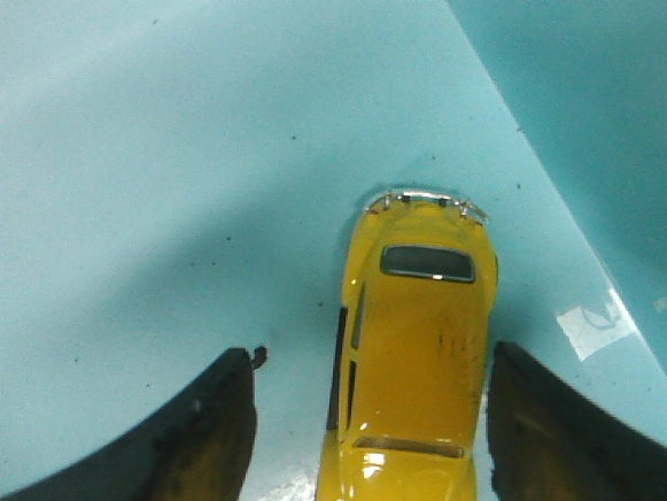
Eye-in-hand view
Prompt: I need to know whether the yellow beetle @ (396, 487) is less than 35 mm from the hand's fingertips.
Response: No.

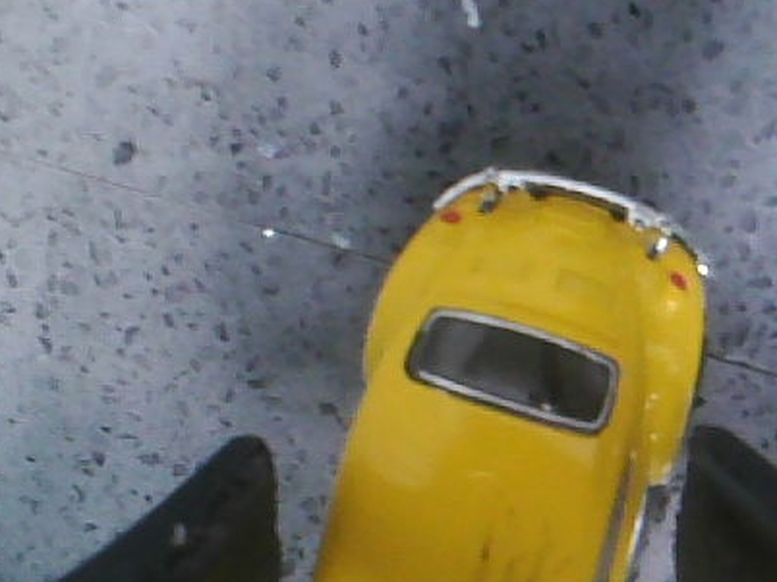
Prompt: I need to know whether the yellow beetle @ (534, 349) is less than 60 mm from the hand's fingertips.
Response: Yes.

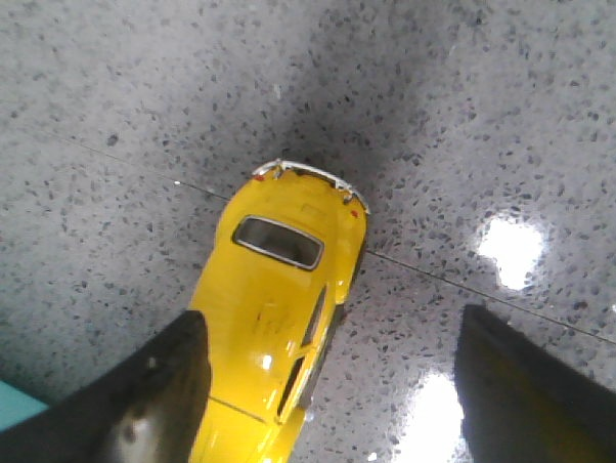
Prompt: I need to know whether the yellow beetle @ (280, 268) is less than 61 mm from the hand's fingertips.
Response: Yes.

